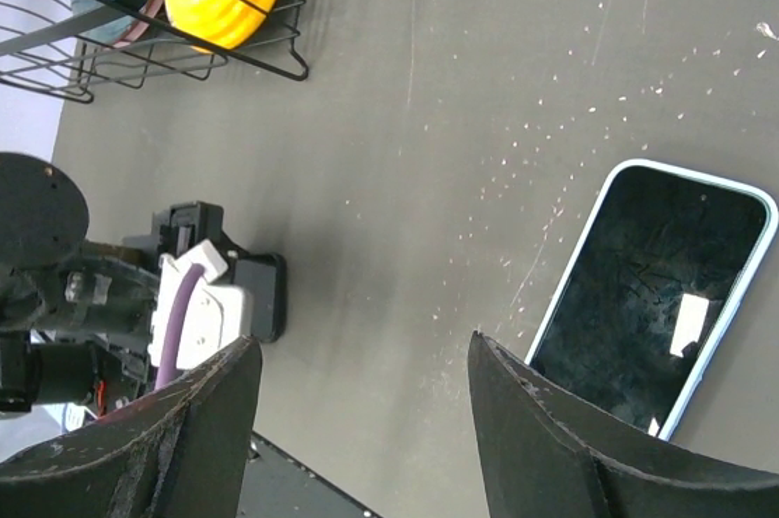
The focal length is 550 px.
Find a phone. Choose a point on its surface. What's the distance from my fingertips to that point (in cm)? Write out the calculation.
Where the fingertips would meet: at (364, 346), depth: about 14.9 cm
Phone: at (676, 238), depth: about 25.2 cm
Ahead = object depth - fingertip depth = 25.2 - 14.9 = 10.3 cm
Right of the fingertips: about 14.1 cm
Down from the fingertips: about -3.6 cm
Distance = sqrt(ahead^2 + right^2 + down^2) = sqrt(10.3^2 + 14.1^2 + (-3.6)^2) = 17.8 cm
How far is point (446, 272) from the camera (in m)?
0.341
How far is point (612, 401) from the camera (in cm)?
26.2
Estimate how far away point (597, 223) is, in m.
0.275
